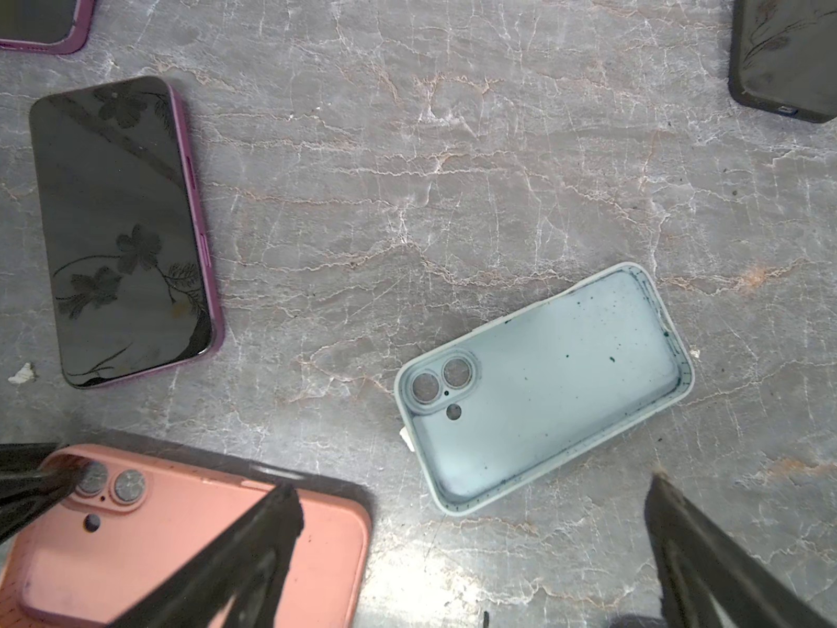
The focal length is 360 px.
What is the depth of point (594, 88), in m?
0.22
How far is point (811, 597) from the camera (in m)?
0.19
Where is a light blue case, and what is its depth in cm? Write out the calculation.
Position in the image: (578, 365)
Edges: (414, 449), (671, 322)
Span in pixels = √((671 − 414)² + (449 − 322)²) = 287 px
Physical span ≈ 15.4 cm
Depth = focal length × physical span ÷ span in pixels = 360 × 15.4 ÷ 287 = 19.3 cm
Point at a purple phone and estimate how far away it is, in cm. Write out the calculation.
Position in the image: (138, 319)
Edges: (94, 87), (147, 373)
Span in pixels = √((147 − 94)² + (373 − 87)²) = 291 px
Physical span ≈ 14.6 cm
Depth = focal length × physical span ÷ span in pixels = 360 × 14.6 ÷ 291 = 18.1 cm
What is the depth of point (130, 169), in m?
0.18
